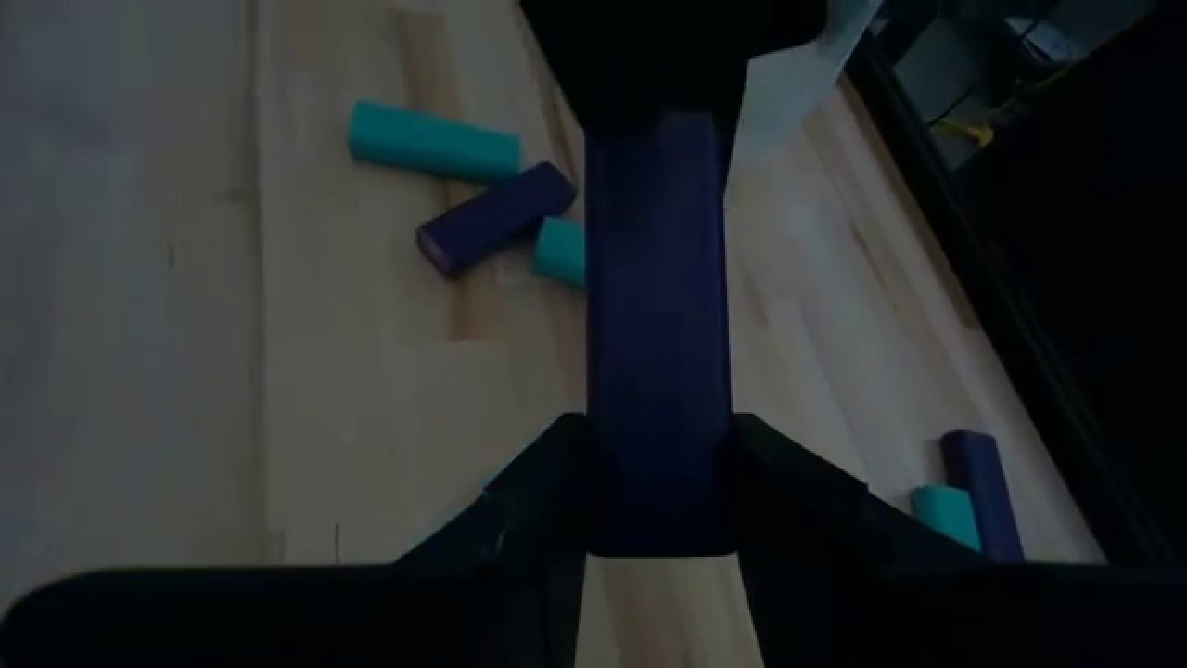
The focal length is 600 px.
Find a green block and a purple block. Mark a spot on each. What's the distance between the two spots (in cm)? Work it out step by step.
Green block: pixel (410, 140), depth ≈ 27.2 cm
Purple block: pixel (492, 219), depth ≈ 26.5 cm
Offset in the image plane ≈ 5.4 cm
Depth offset = 27.2 - 26.5 = 0.7 cm
Total distance = √(offset in the image plane² + depth offset²) = √(5.4² + 0.7²) = 5.4 cm
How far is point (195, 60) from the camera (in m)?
0.27
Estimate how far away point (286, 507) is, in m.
0.20
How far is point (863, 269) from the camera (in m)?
0.35
